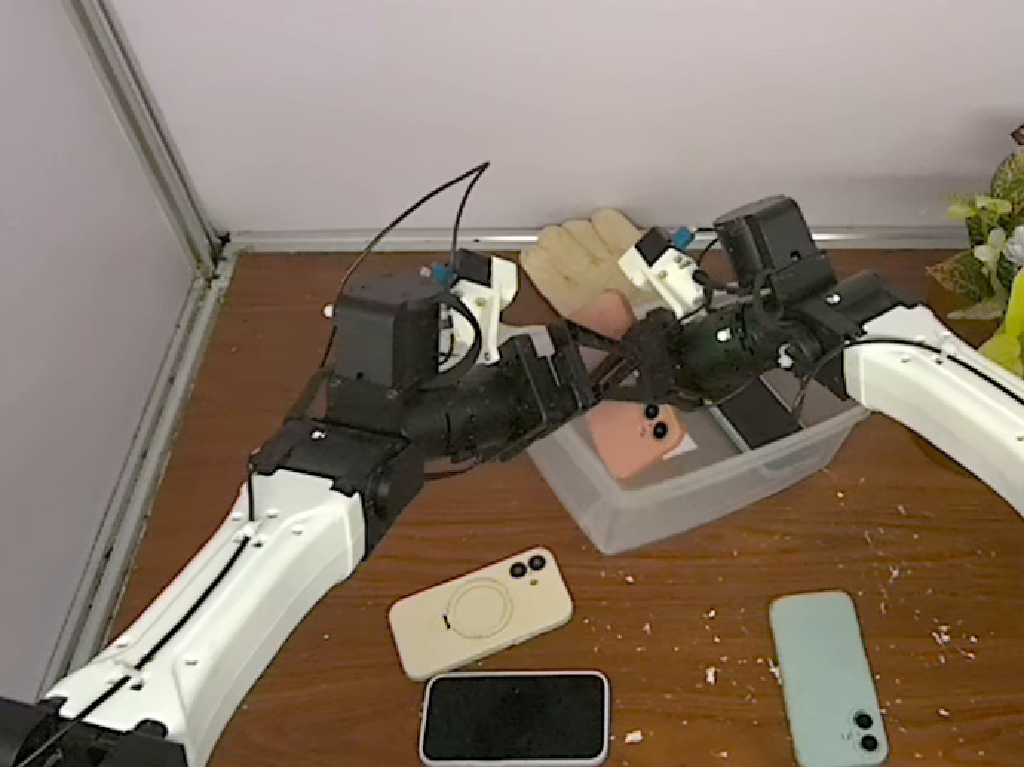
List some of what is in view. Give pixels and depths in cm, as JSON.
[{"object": "pink case phone", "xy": [632, 435], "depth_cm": 85.5}, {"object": "clear plastic storage box", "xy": [714, 466], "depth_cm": 88.5}, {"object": "black screen lilac phone", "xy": [471, 721], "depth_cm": 89.1}, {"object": "mint green case phone", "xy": [831, 680], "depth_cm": 90.4}, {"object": "cream magsafe case phone", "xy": [457, 625], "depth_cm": 93.5}, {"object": "yellow rubber glove", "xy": [575, 269], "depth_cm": 119.9}]
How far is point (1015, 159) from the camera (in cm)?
94.4
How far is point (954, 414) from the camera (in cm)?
63.5
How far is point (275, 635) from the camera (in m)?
0.54
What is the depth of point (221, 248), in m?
1.27
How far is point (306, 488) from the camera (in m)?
0.59
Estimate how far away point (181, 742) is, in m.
0.46
